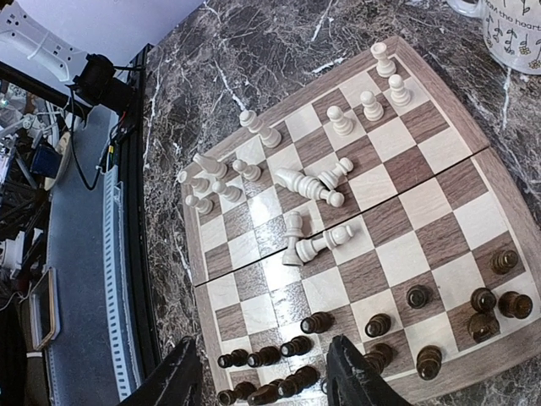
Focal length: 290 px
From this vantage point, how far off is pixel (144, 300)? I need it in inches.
Approximately 13.9 in
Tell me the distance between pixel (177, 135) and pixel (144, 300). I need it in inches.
Approximately 9.4 in
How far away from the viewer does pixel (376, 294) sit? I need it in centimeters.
Approximately 18.2 cm
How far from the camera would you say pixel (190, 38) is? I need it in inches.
Approximately 19.8 in
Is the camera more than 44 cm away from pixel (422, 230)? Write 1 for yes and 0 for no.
0
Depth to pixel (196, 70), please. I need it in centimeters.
Approximately 44.3 cm
